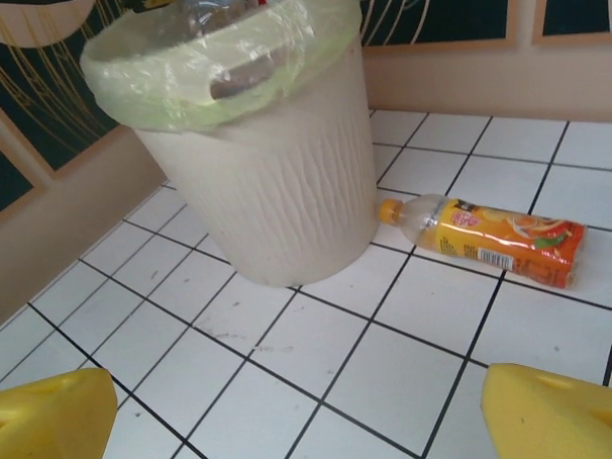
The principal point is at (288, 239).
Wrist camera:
Give the coordinates of the orange juice bottle relative to where the fingertips meet when the gripper is closed, in inches, camera axes x right, y down, z forward. (8.8, -1.1, 10.5)
